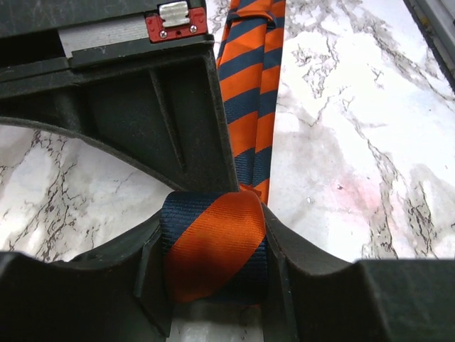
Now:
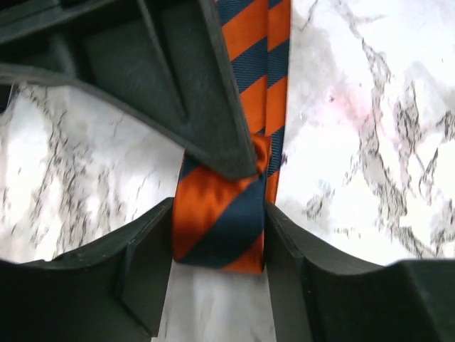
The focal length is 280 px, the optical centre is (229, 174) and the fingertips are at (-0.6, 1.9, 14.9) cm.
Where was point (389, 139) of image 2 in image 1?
[402, 233]
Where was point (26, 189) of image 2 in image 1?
[4, 233]
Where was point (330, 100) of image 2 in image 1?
[339, 188]
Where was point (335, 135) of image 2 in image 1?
[344, 223]
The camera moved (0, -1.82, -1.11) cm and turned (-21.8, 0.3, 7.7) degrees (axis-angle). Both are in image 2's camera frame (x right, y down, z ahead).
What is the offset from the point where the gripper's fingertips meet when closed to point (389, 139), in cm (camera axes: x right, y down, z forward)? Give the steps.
Same point in image 1: (402, 233)
Lens distortion: small
Without the rotation = (402, 233) rotated by (21.8, -0.3, -7.7) degrees = (401, 101)
Parallax in y = 101 - 139 = -38 px
Pixels from centre = 101 - 174 = -73 px
Depth = (focal length * move down - pixels from centre * move ahead) / parallax = (280 * (-1.82) - (-73) * (-1.11)) / (-38) = (-509.6 - 81.03) / (-38) = -590.63 / (-38) = 15.5 cm
Right of the camera = (x - centre x) * depth / focal length = (389 - 229) * 15.5 / 280 = 8.9 cm
Down from the camera = (y - centre y) * depth / focal length = (139 - 174) * 15.5 / 280 = -1.9 cm
From the fingertips = (right, down, depth) - fingertips = (8.9, -1.9, 15.5) - (-0.6, 1.9, 14.9) = (9.5, -3.8, 0.6) cm
Between the fingers? no
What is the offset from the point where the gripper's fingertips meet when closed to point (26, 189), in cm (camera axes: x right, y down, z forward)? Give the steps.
Same point in image 1: (4, 233)
Lens distortion: small
Without the rotation = (4, 233) rotated by (21.8, -0.3, -7.7) degrees = (10, 155)
Parallax in y = 155 - 189 = -34 px
Pixels from centre = 155 - 174 = -19 px
Depth = (focal length * move down - pixels from centre * move ahead) / parallax = (280 * (-1.82) - (-19) * (-1.11)) / (-34) = (-509.6 - 21.09) / (-34) = -530.69 / (-34) = 15.6 cm
Right of the camera: about -11.5 cm
Down from the camera: about 0.8 cm
From the fingertips = (right, down, depth) - fingertips = (-11.5, 0.8, 15.6) - (-0.6, 1.9, 14.9) = (-10.9, -1.1, 0.7) cm
Between the fingers? no
